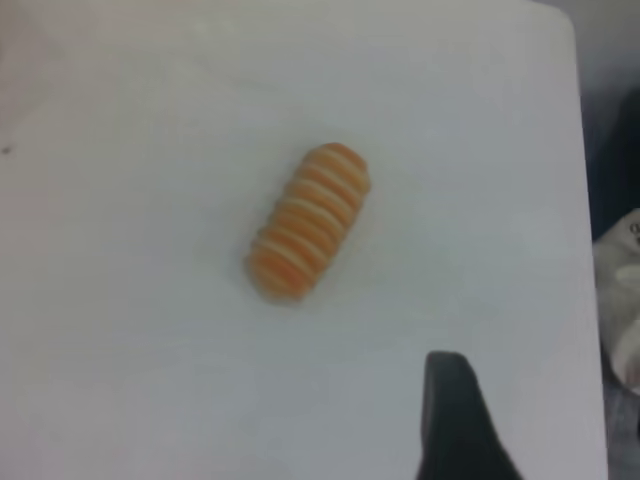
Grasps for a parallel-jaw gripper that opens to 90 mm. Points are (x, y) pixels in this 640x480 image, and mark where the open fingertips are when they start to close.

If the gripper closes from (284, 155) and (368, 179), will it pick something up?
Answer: No

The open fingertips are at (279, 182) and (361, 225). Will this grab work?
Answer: Yes

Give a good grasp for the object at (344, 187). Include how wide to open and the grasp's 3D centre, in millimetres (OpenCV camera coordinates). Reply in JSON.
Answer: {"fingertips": [[263, 201], [354, 247]], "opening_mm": 83, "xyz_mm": [-5, -17, 494]}

